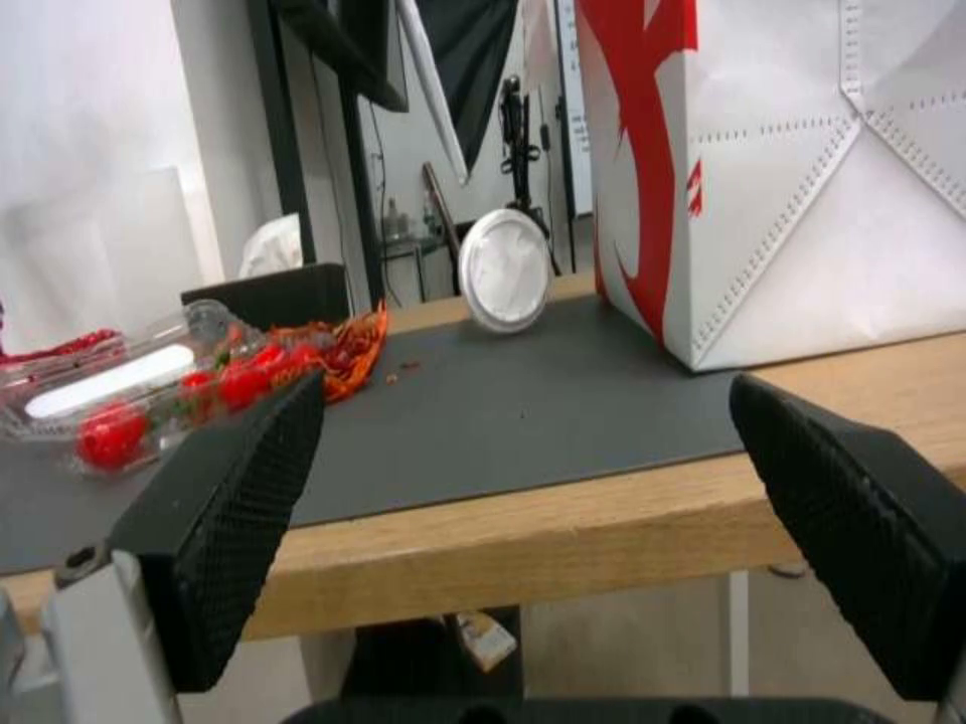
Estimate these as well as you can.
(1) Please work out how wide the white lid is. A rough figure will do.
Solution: About 8 centimetres.
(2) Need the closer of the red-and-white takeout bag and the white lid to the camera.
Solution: The red-and-white takeout bag is closest.
